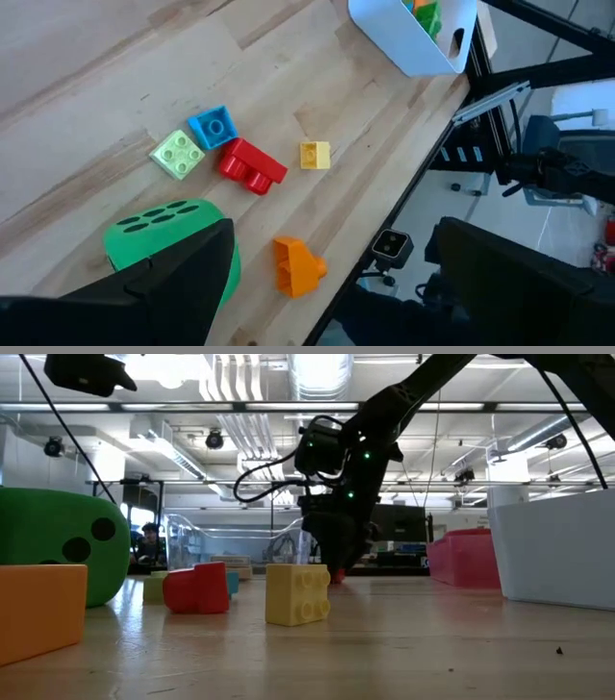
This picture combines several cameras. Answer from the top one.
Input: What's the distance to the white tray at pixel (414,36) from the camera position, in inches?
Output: 16 in from the camera.
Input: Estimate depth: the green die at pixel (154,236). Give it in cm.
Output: It's 21 cm away.
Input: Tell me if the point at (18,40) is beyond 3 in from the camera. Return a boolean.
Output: true
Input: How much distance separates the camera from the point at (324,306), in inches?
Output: Maybe 16 in.
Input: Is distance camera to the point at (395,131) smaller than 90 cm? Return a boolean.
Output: true
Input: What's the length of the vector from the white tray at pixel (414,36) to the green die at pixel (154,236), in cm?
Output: Best guess: 39 cm.
